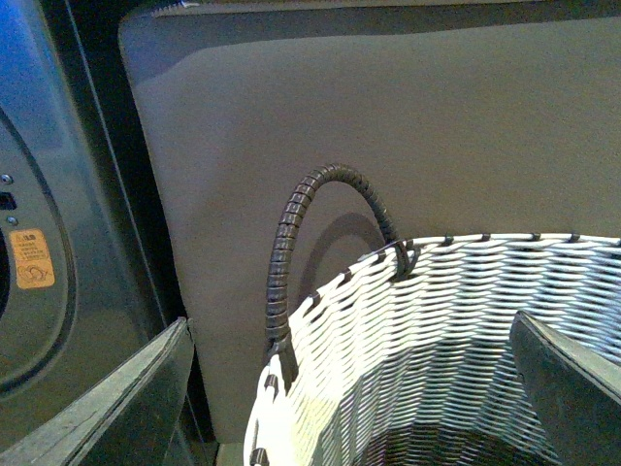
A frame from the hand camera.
Operator: The woven basket at (417, 321), left or right of the fingertips, and how much? (in centimetres) Round it.
Robot: 9cm to the right
Operator: Estimate depth: the woven basket at (417, 321). (in centimetres) Round it.
Robot: 34cm
